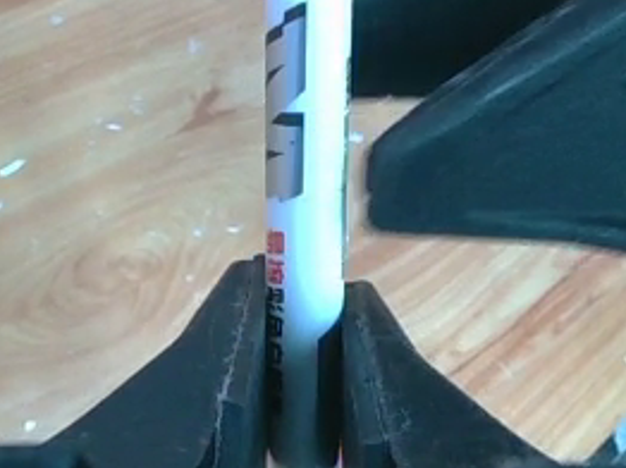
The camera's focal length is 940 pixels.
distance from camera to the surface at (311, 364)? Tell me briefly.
0.122m or so.
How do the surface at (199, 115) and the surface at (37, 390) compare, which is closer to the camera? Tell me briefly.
The surface at (37, 390) is in front.
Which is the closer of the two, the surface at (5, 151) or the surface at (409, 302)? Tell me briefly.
Closer: the surface at (5, 151)
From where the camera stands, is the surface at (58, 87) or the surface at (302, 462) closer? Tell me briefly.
The surface at (302, 462) is the nearer one.
